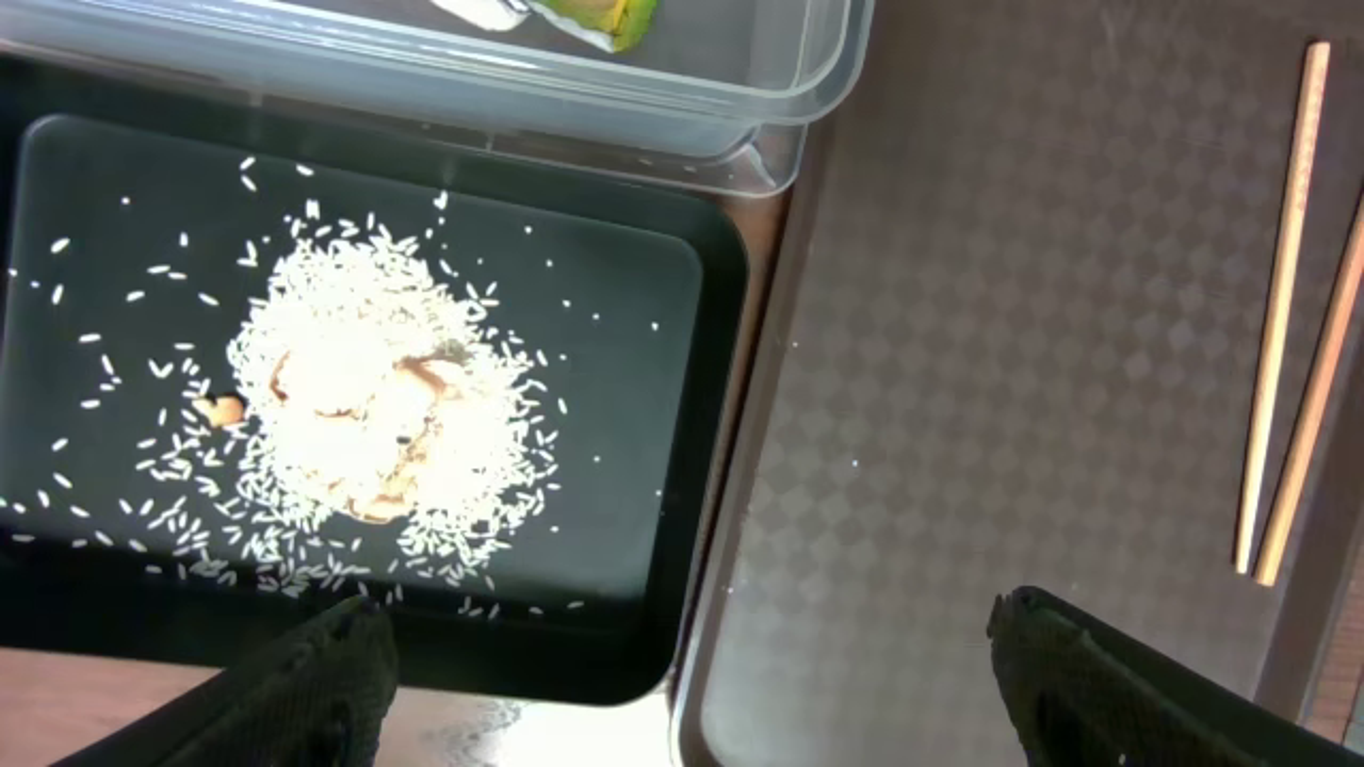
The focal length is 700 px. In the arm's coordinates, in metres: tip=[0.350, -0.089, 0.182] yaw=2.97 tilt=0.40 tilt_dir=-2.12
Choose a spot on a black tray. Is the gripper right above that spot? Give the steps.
Black tray: pixel (116, 139)
Where the gripper would land: (613, 429)
Error right in the image ≈ -0.178 m
Error up in the image ≈ 0.107 m
Image right, in the arm's axes = (cos(yaw), sin(yaw)) = (cos(2.97), sin(2.97)) = (-0.985, 0.171)
Image up, in the arm's axes = (-sin(yaw), cos(yaw)) = (-0.171, -0.985)
Move = error right × image right + error up × image up = -0.178 × (-0.985, 0.171) + 0.107 × (-0.171, -0.985) = (0.157, -0.136) m
Target = tip + move = (0.350, -0.089) + (0.157, -0.136) = (0.507, -0.225) m
Length of the move = √(0.157² + (-0.136)²) = 0.208 m
Lined up (within 0.02 m)? 0.208 ≥ 0.02, so no
